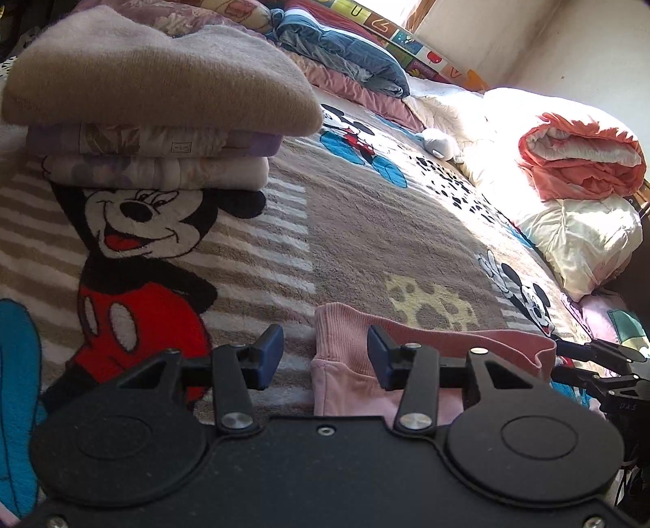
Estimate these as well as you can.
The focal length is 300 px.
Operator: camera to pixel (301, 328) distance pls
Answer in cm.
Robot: 19.8 cm
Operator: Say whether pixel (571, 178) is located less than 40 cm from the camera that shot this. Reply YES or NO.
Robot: NO
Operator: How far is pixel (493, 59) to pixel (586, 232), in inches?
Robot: 53.9 in
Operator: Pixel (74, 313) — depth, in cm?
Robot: 12.3 cm
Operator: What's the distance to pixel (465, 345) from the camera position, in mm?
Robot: 207 mm
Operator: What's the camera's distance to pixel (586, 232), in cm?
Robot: 60.3 cm
